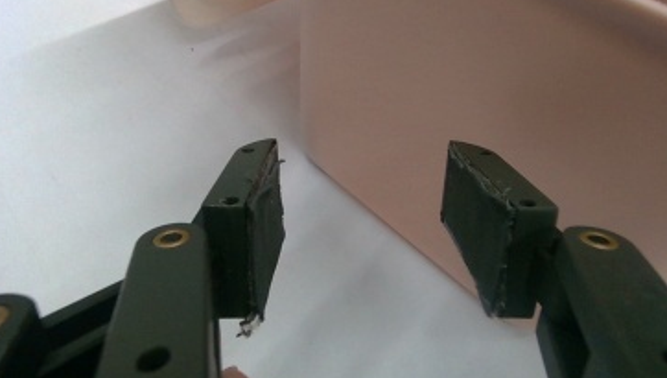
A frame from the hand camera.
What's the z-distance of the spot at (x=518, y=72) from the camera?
9.6 cm from the camera.
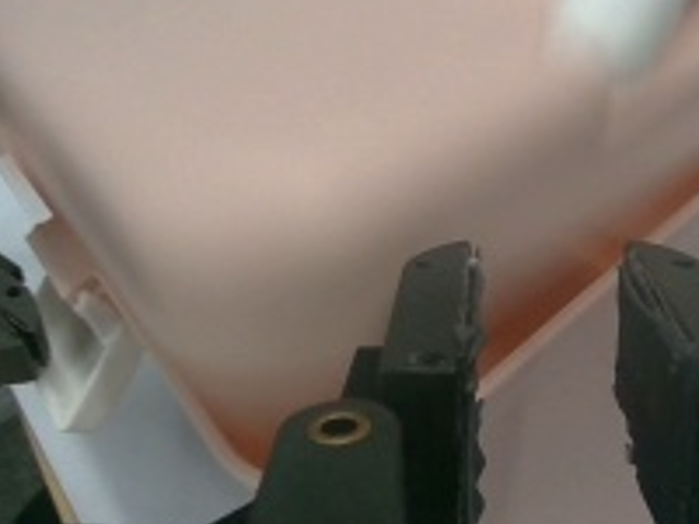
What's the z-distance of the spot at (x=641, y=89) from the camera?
13.5 cm from the camera.
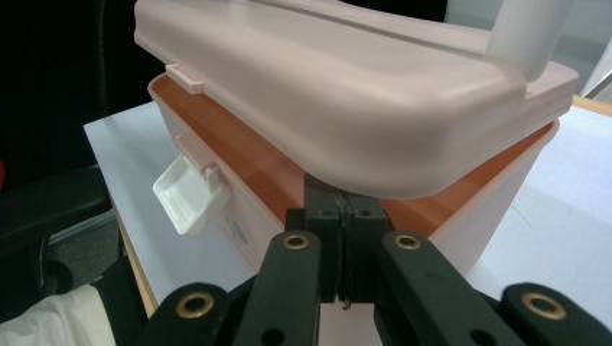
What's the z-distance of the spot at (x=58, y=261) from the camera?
103.3 cm from the camera.
